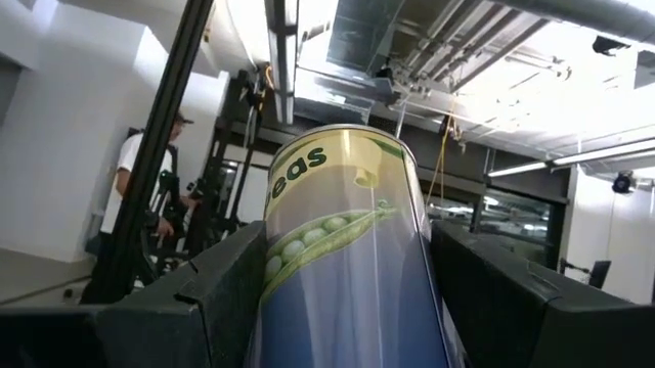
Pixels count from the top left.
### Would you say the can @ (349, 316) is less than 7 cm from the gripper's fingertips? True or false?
True.

